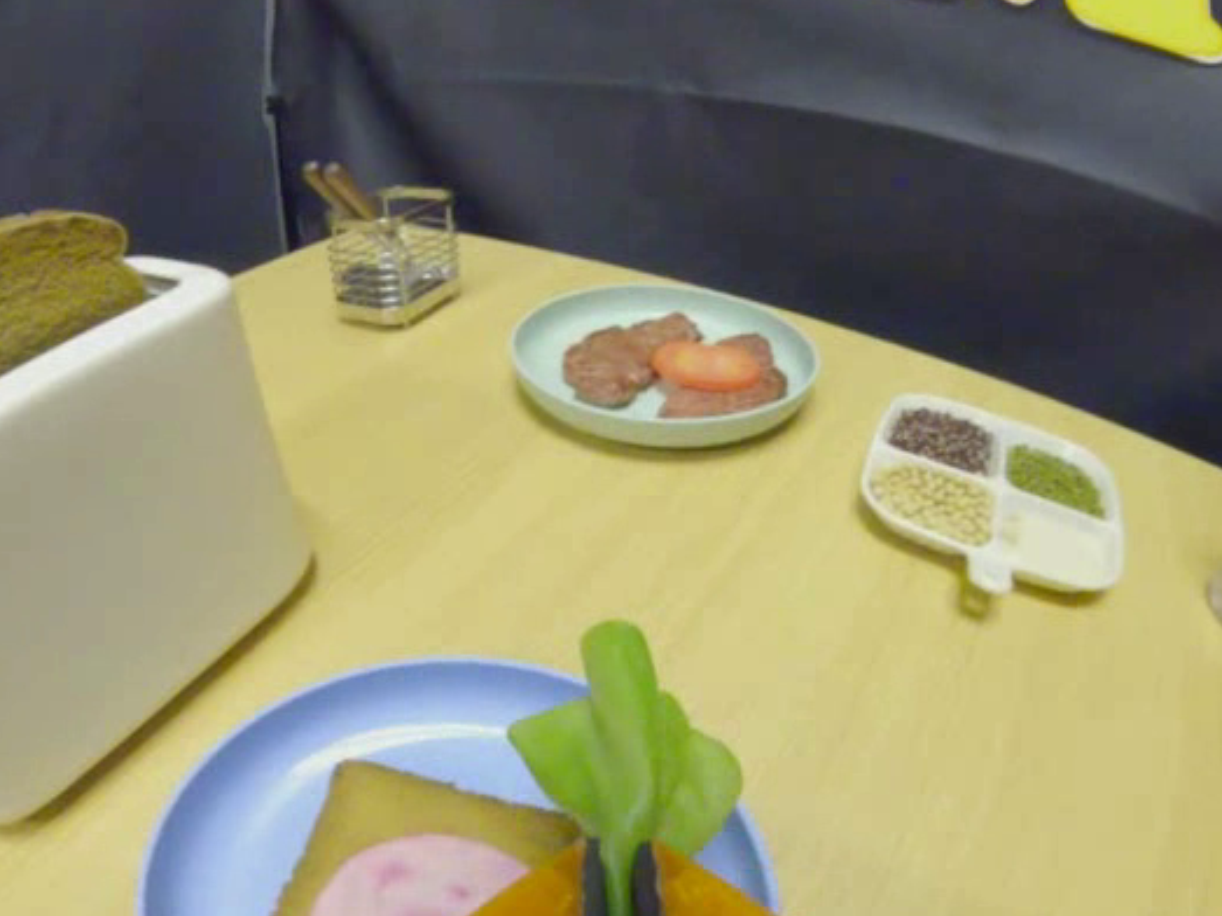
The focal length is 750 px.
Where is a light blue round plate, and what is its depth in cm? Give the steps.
Location: (601, 307)
Opposite edges: (515, 365), (816, 365)
Size in the image = 816 - 515 = 301 px
Real size ≈ 20.2 cm
Distance = focal length · real size / size in the image = 750 · 20.2 / 301 = 50.3 cm
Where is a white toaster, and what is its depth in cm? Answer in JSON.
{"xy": [10, 557], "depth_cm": 16.8}
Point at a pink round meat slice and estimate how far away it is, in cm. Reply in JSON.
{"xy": [414, 884], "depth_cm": 18.7}
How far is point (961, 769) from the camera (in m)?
0.27
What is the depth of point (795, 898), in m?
0.23
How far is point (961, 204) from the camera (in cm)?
56.7
